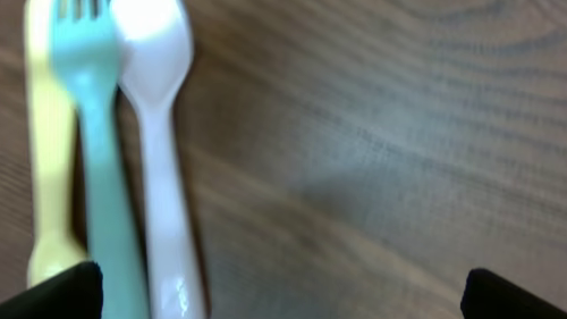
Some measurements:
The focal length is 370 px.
dist point <245, 30> to point <543, 254> in inches? Roughly is fine. Measured point to point, point <245, 30> and point <543, 254> are 7 inches apart.
Give me the depth of point <505, 97>. (in inches) Roughly is fine. The camera is separated from point <505, 97> by 6 inches.
Quick sanity check: point <392, 39> more than 10 inches out from the camera? nope
camera to point <245, 30> distance pls
(in inches) Roughly is fine. The camera is separated from point <245, 30> by 6 inches.
Can you estimate how far point <392, 39> is from point <93, 120> in inches? Roughly is fine. Point <93, 120> and point <392, 39> sit about 5 inches from each other.
Tell me how far into the scene point <543, 254> sits, measured from the camera. (in inches) Roughly is fine. The distance from the camera to point <543, 254> comes out to 7 inches.
What depth does the camera see point <93, 120> at in inches? Roughly is fine. The camera sees point <93, 120> at a depth of 6 inches.
